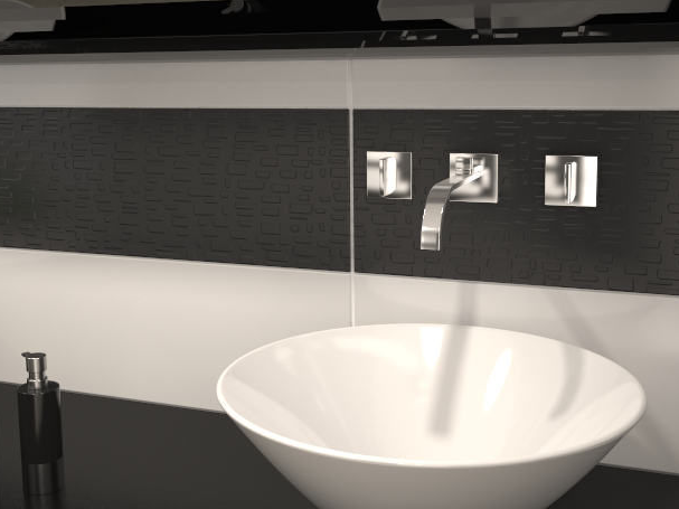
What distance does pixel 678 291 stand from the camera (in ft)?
4.96

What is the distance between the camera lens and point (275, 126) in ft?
5.54

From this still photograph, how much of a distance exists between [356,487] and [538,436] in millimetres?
395

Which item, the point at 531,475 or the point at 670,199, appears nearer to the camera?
the point at 531,475

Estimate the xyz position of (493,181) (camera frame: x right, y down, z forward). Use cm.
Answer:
(24, -11, 156)

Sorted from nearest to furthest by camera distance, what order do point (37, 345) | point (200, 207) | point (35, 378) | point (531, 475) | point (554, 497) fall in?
point (531, 475) → point (554, 497) → point (35, 378) → point (200, 207) → point (37, 345)

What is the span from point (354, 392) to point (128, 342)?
0.55 m

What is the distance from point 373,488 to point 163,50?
826 millimetres

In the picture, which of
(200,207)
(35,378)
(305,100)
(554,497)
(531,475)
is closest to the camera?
(531,475)

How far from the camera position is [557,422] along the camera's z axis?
1.42 metres

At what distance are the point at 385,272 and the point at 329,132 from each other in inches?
9.9

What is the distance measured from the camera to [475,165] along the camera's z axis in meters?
1.57

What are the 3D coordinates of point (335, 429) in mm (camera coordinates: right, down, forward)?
(-7, 257, 1480)

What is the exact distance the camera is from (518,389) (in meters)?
1.50

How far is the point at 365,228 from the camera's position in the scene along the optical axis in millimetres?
1666

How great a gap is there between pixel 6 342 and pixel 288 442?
1.05 m

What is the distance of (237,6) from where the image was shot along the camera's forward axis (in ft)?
4.74

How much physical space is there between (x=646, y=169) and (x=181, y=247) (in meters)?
0.81

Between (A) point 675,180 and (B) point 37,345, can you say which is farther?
(B) point 37,345

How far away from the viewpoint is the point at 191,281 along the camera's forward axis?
5.92 feet

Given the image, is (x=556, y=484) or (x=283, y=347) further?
(x=283, y=347)

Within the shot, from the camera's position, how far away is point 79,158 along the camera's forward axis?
1.84 meters

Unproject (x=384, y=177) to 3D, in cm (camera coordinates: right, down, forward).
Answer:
(7, -12, 159)
